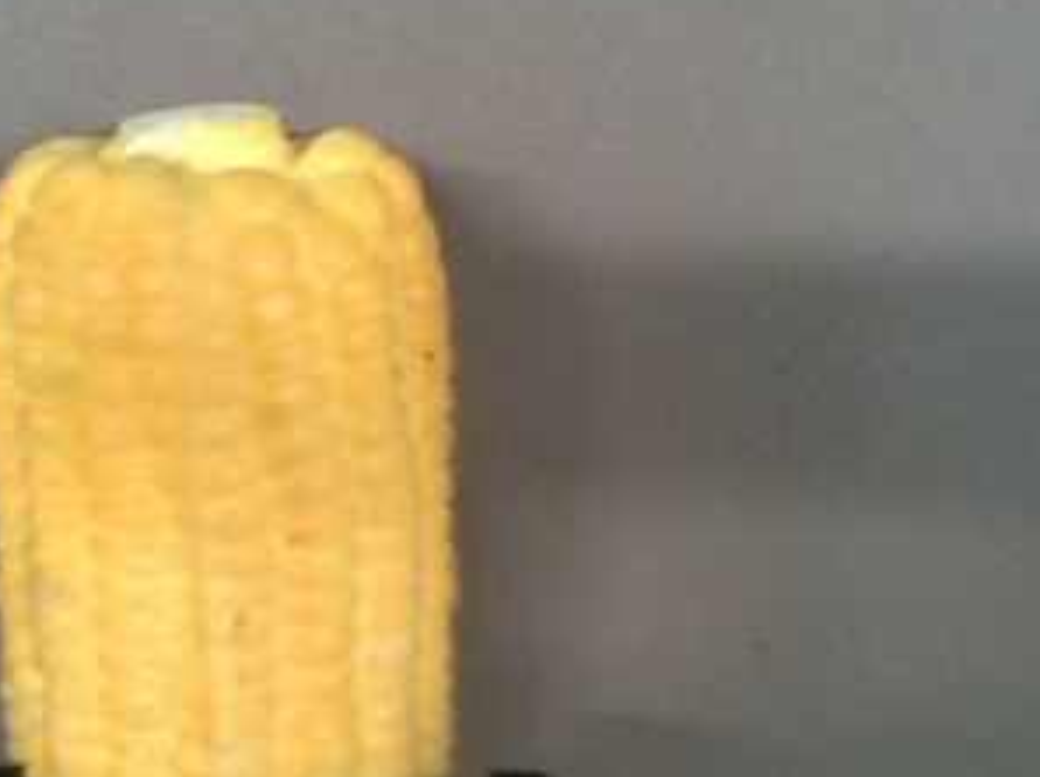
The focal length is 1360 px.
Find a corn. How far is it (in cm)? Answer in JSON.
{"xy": [229, 519], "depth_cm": 13.2}
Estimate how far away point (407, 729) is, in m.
0.14
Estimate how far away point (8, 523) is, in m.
0.14
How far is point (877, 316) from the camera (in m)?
0.17
